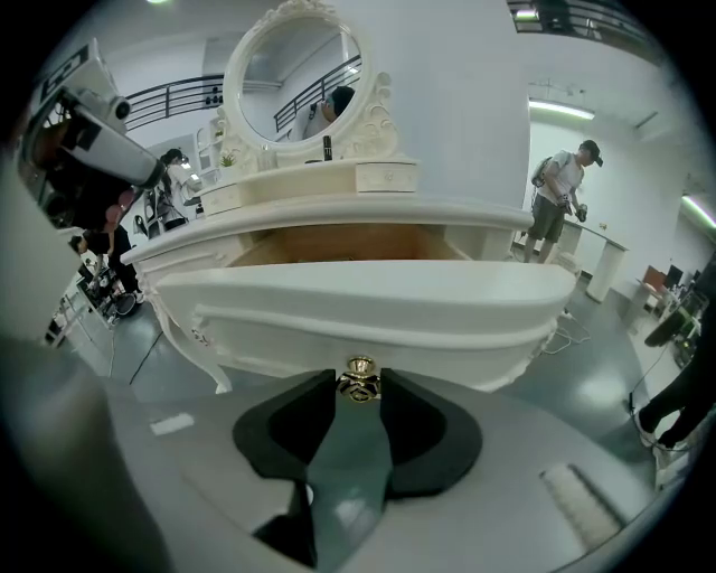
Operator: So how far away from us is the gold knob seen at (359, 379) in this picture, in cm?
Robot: approx. 9.8 cm
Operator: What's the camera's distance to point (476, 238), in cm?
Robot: approx. 22.9 cm
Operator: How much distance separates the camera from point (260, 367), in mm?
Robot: approx. 125 mm
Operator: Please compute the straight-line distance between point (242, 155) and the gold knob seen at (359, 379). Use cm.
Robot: approx. 76.1 cm
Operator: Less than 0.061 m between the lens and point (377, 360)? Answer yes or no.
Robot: no
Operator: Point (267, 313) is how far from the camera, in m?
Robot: approx. 0.109 m
